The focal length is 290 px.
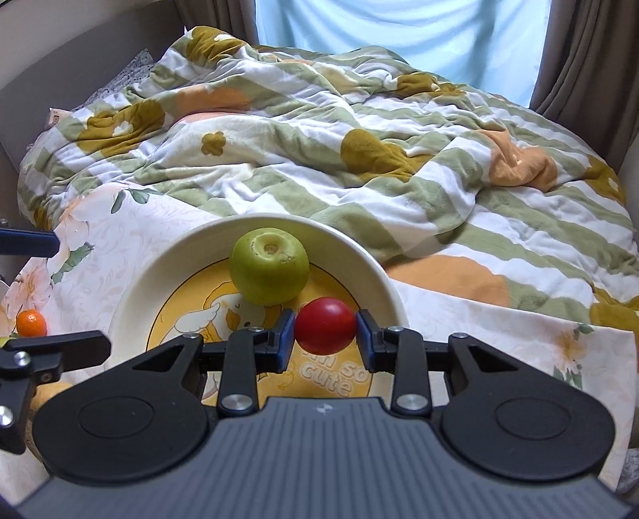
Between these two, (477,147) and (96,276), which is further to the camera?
(477,147)

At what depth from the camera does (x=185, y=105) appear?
2.348 ft

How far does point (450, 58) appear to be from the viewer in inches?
38.30

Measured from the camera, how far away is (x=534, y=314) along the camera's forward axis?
0.632ft

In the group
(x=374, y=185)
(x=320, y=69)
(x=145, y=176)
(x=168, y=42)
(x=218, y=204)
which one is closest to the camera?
(x=374, y=185)

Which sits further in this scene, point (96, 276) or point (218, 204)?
point (218, 204)

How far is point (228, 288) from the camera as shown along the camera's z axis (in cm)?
21.1

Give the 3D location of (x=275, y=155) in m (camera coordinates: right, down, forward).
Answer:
(-0.099, -0.189, 0.601)

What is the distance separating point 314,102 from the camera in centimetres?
69.2

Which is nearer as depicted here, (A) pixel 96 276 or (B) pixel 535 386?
(B) pixel 535 386

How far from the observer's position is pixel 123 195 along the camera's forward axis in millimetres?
299

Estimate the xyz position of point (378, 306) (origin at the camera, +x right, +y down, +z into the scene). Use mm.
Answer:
(34, 37, 178)

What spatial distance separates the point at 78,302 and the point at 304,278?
0.23 m

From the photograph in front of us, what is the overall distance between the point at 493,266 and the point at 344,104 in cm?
50.6

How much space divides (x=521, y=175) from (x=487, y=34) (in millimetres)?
775

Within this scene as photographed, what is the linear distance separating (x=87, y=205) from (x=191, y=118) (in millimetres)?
482

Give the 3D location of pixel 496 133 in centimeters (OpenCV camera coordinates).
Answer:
(40.9, -26.3, 58.1)

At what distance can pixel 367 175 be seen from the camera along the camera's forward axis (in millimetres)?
537

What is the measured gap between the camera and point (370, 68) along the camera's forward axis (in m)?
0.83

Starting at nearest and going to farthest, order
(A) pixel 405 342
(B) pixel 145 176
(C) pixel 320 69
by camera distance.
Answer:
(A) pixel 405 342, (B) pixel 145 176, (C) pixel 320 69

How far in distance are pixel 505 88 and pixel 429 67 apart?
34.4 centimetres

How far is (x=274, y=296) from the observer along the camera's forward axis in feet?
0.58

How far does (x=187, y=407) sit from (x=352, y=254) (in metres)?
0.15
